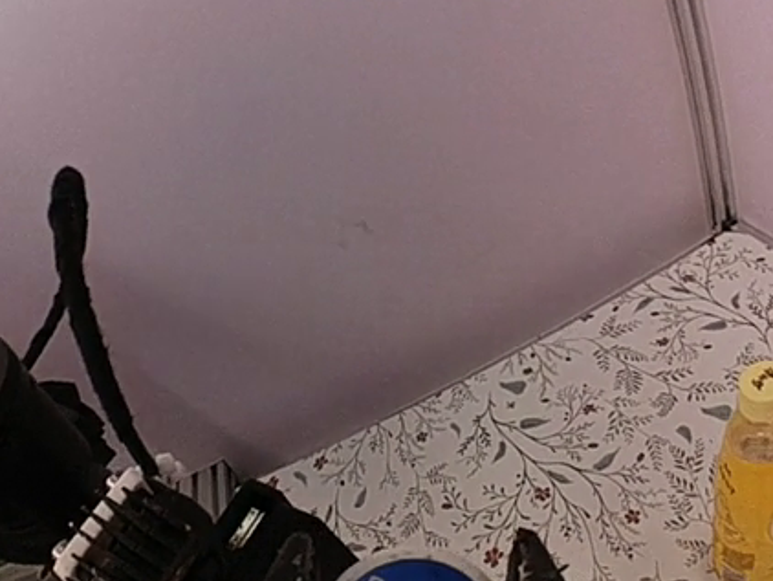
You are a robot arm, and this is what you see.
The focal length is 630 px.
Should someone behind the camera, looking the same way, grab the yellow bottle near [759, 468] with their left or right hand if they want to reach across their body?

left

Does moving the yellow bottle near [759, 468] to the image centre require decreasing its x-coordinate?

yes

